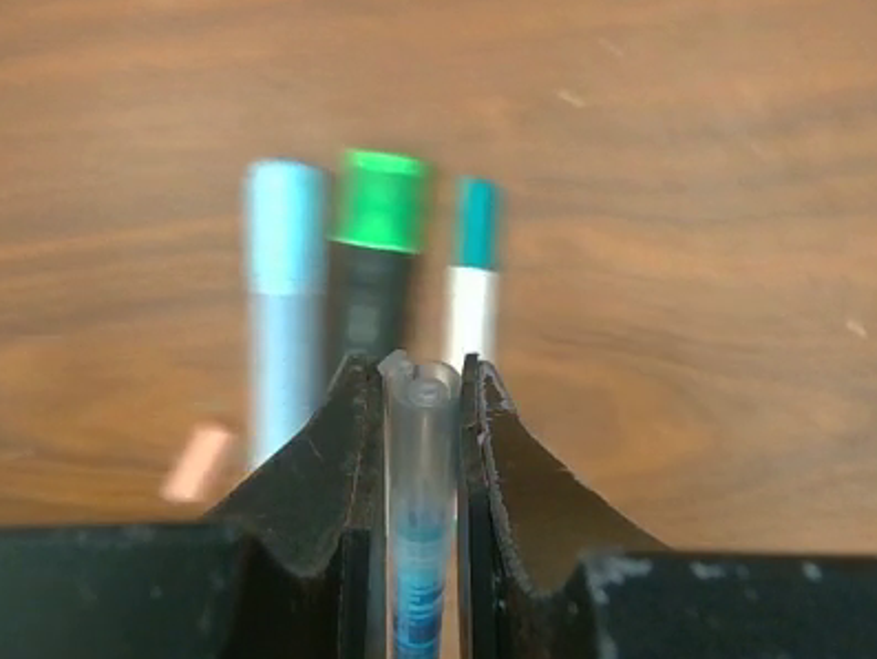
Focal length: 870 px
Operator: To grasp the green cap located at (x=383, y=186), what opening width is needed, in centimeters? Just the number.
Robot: 2.8
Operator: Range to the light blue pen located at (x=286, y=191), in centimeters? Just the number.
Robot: 29.8
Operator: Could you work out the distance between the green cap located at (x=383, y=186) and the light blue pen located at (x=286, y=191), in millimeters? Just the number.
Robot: 34
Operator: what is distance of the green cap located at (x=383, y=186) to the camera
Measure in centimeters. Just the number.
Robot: 29.4
